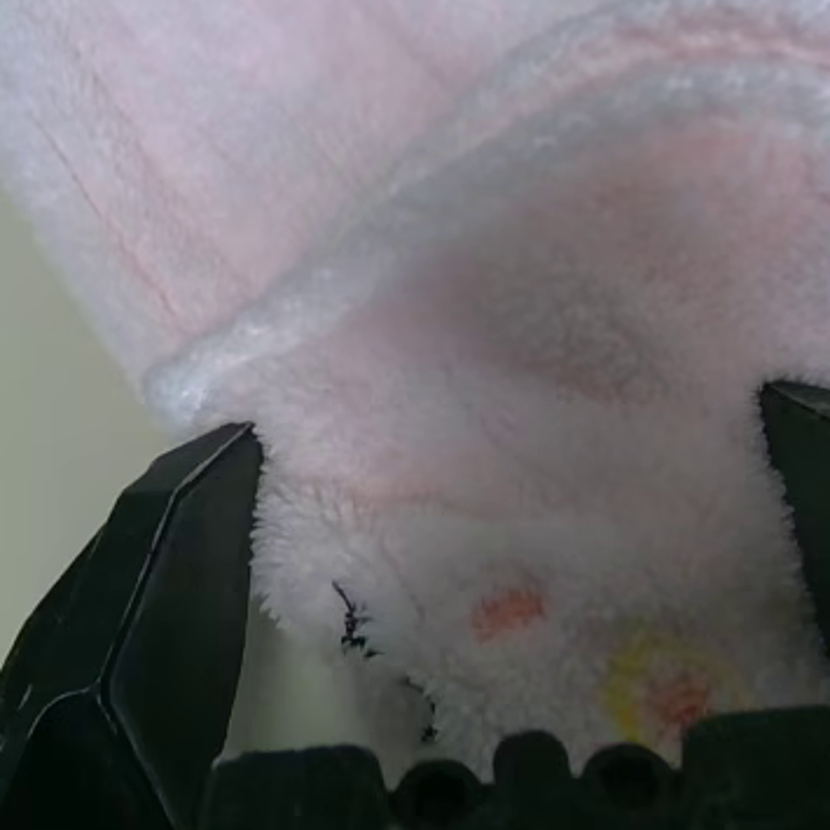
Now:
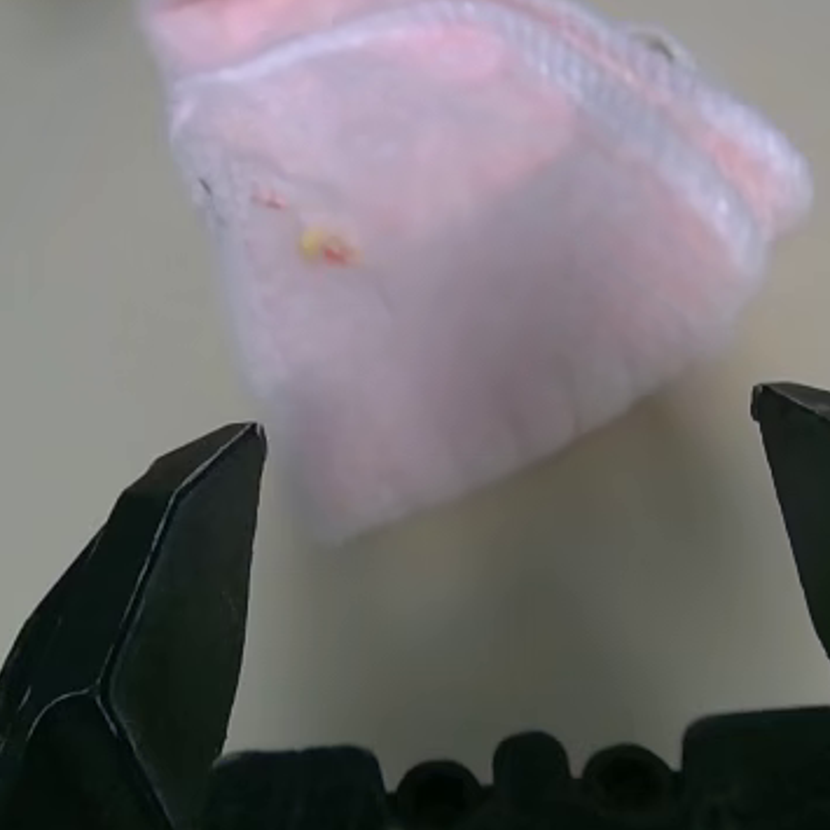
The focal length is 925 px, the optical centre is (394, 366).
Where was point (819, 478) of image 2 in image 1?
on the gripper
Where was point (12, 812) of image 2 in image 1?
on the gripper
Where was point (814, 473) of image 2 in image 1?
on the gripper
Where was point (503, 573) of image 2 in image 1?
out of view
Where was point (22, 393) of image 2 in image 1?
out of view
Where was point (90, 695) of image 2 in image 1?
on the gripper
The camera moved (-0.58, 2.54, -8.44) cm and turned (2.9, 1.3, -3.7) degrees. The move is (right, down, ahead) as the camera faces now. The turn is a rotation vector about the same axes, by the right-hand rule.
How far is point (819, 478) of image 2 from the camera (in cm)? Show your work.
In image 1: it moves with the camera, so can't triangulate
Estimated depth ≈ 10.9 cm
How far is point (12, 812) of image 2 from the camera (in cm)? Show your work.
In image 1: it moves with the camera, so can't triangulate
Estimated depth ≈ 6.8 cm
